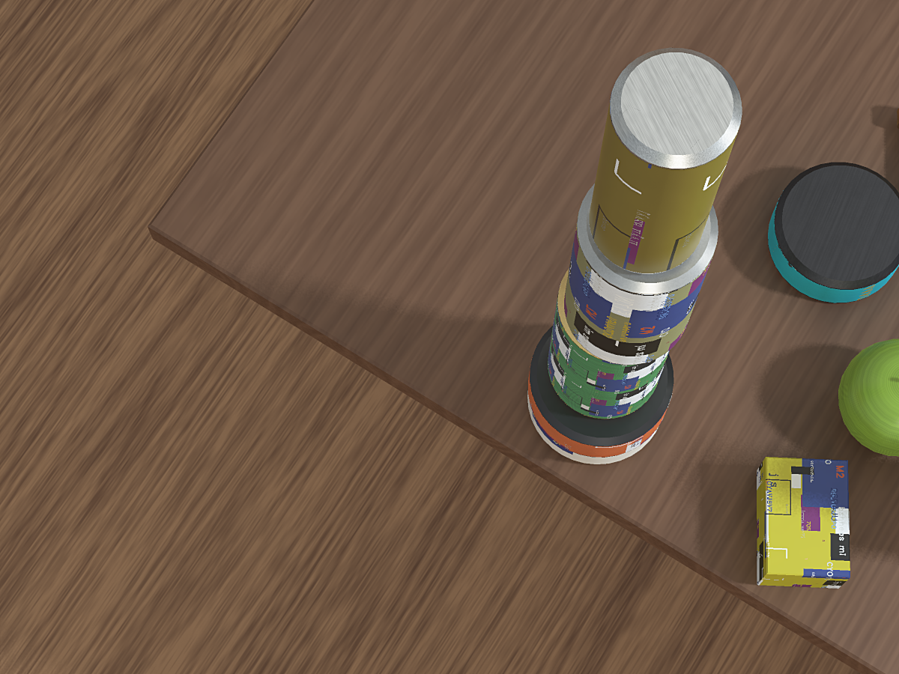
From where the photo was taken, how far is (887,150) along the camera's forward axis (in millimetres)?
1243

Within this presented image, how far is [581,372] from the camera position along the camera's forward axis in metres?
1.042

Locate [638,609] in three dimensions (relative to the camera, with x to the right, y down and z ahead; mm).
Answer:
(182, 262, 1842)

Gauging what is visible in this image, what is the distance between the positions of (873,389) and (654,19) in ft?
0.990

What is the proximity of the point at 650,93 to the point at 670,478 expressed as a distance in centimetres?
45.4

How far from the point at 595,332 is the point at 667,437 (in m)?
0.239

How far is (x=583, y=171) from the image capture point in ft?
4.067

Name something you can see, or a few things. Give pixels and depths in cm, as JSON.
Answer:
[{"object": "box", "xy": [802, 523], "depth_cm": 113.1}]

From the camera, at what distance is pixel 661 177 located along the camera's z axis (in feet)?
2.531

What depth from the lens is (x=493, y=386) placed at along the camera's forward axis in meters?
1.196

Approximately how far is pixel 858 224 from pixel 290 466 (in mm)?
831

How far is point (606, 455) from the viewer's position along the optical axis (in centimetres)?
113.8

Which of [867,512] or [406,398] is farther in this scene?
[406,398]

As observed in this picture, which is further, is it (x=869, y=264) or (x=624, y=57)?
(x=624, y=57)

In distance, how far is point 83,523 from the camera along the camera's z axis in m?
1.869

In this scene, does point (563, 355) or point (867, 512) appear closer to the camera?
point (563, 355)

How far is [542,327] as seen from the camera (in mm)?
1208

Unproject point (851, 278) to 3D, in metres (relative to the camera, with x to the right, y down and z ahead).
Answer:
(0.247, -0.036, 1.180)
